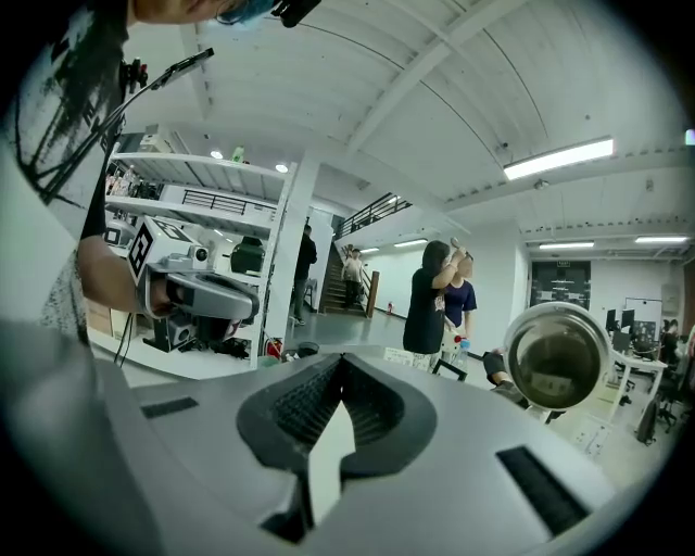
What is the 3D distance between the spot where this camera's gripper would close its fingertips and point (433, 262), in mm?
1204

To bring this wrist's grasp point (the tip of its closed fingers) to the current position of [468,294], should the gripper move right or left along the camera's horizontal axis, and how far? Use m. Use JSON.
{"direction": "right", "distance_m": 1.127}

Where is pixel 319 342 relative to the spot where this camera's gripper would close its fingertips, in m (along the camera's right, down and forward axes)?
(-0.352, 0.918, 2.034)

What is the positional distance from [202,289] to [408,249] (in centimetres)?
526.4

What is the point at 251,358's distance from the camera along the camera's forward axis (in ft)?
3.59

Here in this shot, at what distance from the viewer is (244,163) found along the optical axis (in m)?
1.03

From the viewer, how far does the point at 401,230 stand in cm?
411.1

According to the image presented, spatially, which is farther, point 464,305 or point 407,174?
point 407,174

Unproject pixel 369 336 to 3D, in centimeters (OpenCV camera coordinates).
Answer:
(42.9, 113.8, 279.0)

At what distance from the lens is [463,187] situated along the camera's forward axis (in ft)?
6.83

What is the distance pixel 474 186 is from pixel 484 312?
2412 millimetres

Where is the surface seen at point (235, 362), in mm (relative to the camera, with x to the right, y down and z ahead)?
(-1038, 843, 1247)

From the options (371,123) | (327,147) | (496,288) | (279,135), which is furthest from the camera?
(496,288)

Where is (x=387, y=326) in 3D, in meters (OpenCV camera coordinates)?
(0.956, 1.244, 3.604)

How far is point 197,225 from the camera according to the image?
91.8 cm

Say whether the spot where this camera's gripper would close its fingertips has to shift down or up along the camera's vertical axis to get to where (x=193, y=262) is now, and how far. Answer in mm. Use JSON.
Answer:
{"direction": "up", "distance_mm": 68}

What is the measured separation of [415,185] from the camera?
238.0 cm

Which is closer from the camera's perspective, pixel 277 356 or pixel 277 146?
pixel 277 356

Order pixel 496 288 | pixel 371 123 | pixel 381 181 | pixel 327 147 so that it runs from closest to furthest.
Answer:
pixel 371 123
pixel 327 147
pixel 381 181
pixel 496 288

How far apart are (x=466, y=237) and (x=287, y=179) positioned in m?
3.93

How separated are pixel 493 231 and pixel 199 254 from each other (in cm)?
427.1

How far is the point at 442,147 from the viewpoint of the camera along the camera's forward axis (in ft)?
4.96

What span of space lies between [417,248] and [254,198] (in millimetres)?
4355

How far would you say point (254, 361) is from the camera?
1.11 m

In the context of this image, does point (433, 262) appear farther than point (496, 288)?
No

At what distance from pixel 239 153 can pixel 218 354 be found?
1831 millimetres

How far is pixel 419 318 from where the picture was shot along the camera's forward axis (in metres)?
1.09
